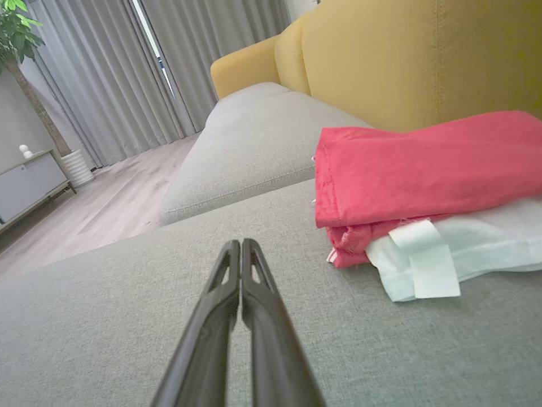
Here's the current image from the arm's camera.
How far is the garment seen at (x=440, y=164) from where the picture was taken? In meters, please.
0.224 m
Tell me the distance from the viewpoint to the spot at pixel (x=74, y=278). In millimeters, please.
349 mm
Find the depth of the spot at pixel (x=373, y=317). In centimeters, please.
18.9 cm
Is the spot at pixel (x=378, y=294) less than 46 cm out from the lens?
yes
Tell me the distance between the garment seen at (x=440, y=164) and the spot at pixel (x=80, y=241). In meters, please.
1.805 m
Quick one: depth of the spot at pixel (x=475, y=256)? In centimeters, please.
19.9 cm
